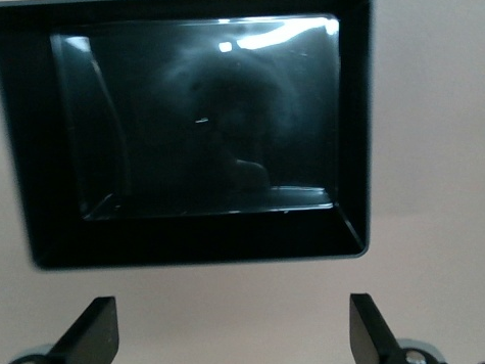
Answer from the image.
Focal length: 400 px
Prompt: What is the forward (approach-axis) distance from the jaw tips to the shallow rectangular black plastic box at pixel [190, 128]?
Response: 0.293 m.

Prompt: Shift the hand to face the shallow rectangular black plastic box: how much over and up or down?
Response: 0.065 m left, then 0.060 m up.

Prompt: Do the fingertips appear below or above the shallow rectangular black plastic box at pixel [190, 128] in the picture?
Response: Below.

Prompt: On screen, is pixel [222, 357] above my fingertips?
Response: No.

